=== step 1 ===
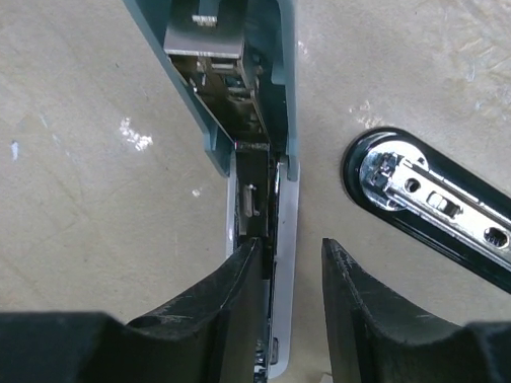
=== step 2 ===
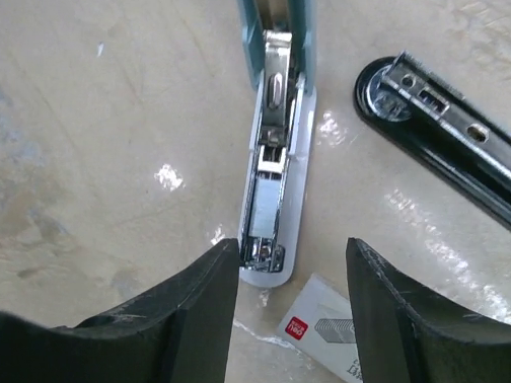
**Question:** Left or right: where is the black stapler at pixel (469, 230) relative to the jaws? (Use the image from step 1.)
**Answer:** right

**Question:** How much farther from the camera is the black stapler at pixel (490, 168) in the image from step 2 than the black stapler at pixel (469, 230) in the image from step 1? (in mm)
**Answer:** 23 mm

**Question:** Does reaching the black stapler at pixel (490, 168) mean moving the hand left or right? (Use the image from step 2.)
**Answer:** right

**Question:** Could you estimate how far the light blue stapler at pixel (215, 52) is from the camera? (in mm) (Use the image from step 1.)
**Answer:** 68 mm

